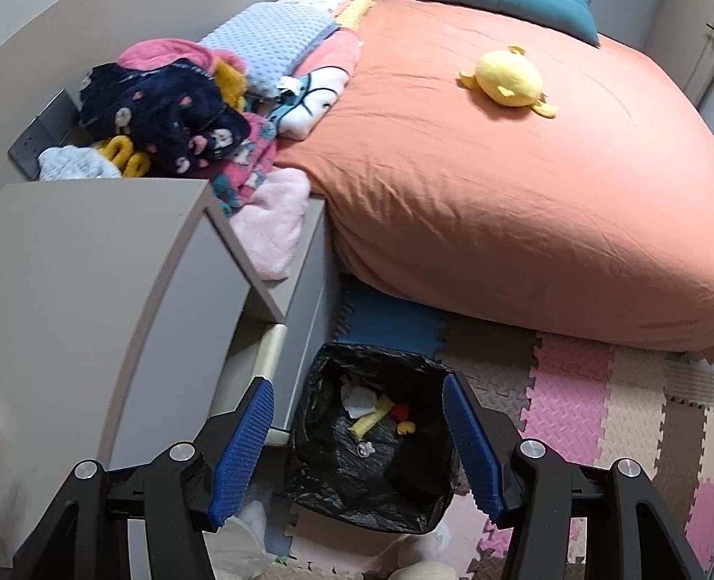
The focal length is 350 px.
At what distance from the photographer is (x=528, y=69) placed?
0.696 meters

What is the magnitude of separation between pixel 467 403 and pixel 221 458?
0.232ft

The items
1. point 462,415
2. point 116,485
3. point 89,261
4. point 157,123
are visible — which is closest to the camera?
point 116,485

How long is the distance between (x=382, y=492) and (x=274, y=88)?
908 millimetres

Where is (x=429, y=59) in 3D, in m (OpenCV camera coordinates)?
(0.218, -0.692, 0.871)

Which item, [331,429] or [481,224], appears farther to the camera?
[331,429]

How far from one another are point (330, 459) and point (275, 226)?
58.4cm

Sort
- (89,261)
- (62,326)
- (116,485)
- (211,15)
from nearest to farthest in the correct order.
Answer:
(116,485) → (62,326) → (89,261) → (211,15)

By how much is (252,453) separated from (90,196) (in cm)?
37.0

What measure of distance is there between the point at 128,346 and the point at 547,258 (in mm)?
735

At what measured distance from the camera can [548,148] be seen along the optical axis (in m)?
0.697

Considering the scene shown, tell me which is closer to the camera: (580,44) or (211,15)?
(211,15)

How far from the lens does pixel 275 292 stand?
0.596 metres

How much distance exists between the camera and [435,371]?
726mm

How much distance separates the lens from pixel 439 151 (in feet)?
2.242

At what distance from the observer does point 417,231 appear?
698 millimetres

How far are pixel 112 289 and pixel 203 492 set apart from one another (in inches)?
9.87

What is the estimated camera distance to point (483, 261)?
72.6 cm

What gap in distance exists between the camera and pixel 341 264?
3.097 ft

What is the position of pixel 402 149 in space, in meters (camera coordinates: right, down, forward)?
(0.094, -0.292, 0.684)

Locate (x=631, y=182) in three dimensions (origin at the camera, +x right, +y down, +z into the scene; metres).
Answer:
(0.698, -0.276, 0.658)

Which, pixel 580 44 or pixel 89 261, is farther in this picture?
pixel 580 44

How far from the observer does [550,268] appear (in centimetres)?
68.5
